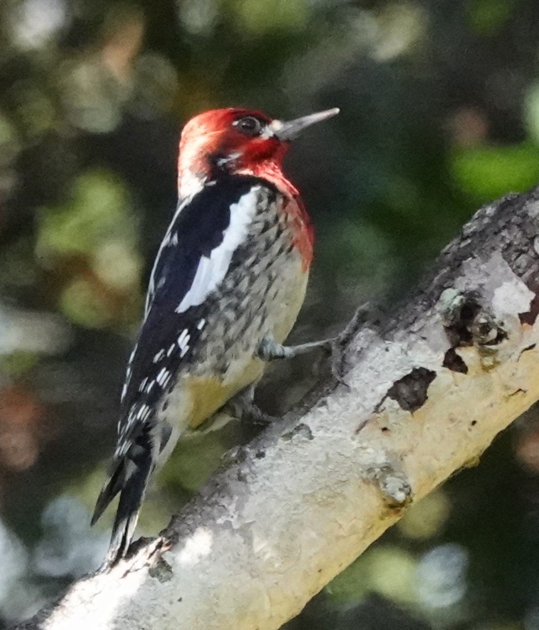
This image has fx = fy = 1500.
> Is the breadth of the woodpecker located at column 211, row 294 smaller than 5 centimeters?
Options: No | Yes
No
